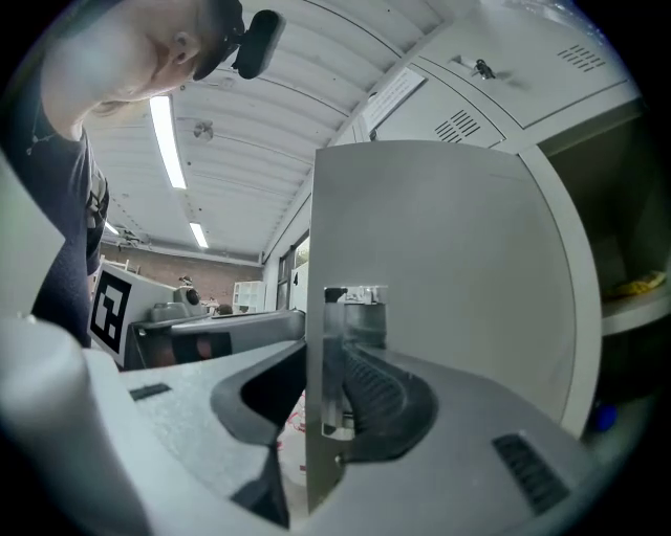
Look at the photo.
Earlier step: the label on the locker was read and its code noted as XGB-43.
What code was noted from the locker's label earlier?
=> The code noted was XGB-43.
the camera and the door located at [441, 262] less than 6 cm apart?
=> no
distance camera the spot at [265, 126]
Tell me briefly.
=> 121.0 cm from the camera.
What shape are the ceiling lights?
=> They are long, narrow strips.
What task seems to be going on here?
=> Opening or closing a locker door
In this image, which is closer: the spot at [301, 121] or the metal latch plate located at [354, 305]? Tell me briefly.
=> It's the metal latch plate located at [354, 305].
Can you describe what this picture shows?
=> A gripper's jaws are at the edge of an open grey locker door in a room with strip lights, with a person leaning in at the upper left.
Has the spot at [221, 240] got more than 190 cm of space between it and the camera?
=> yes
